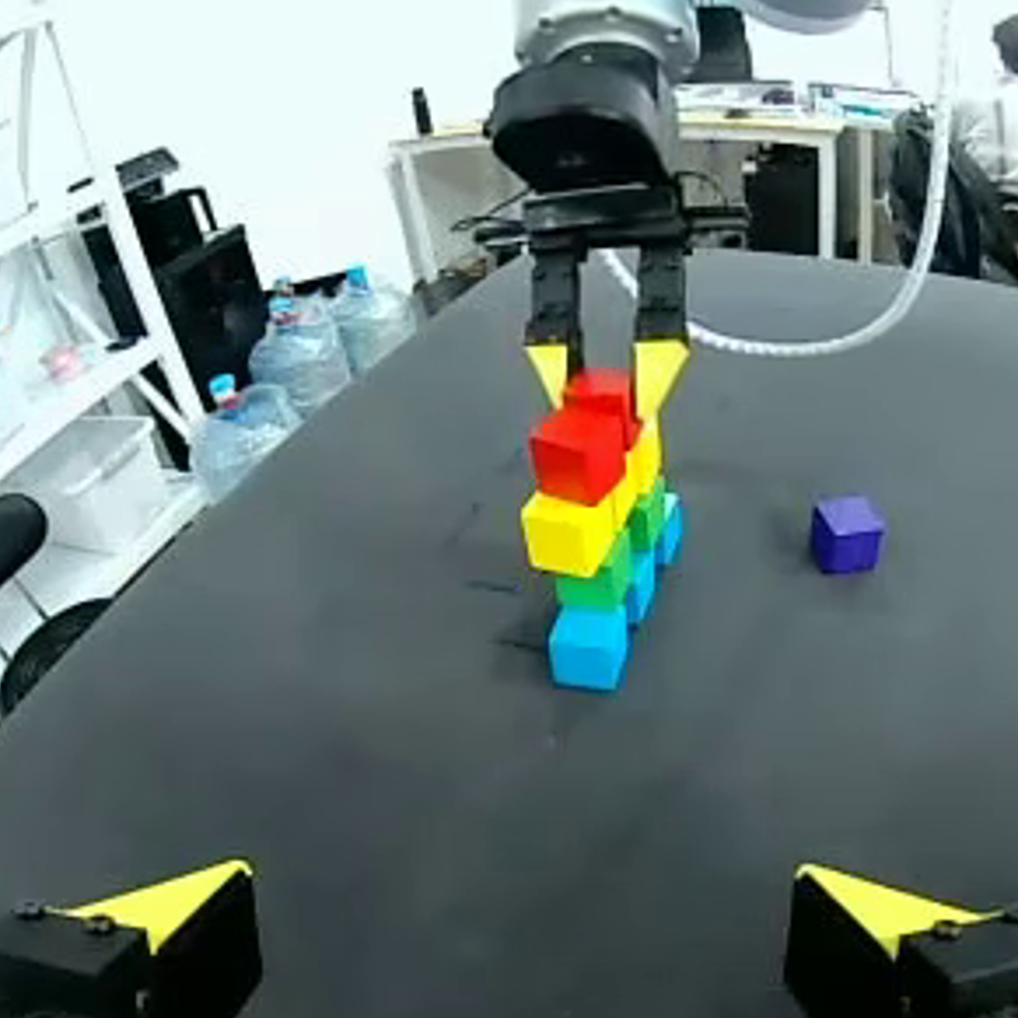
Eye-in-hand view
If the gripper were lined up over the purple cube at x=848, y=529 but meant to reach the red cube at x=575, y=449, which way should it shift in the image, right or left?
left
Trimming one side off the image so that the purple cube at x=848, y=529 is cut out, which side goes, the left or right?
right
